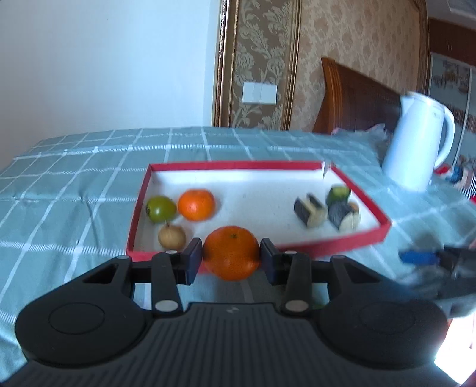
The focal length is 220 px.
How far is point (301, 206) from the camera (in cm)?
27.4
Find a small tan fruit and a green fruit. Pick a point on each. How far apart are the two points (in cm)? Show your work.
Small tan fruit: pixel (172, 238), depth ≈ 20.8 cm
Green fruit: pixel (161, 208), depth ≈ 24.3 cm
Difference across the image ≈ 3.4 cm
Depth difference = 24.3 - 20.8 = 3.5 cm
Straight-line distance = sqrt(difference across the image^2 + depth difference^2) = sqrt(3.4^2 + 3.5^2) = 4.9 cm
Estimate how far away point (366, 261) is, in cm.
22.3
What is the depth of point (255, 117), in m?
0.935
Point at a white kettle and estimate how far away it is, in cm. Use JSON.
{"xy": [412, 157], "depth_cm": 39.4}
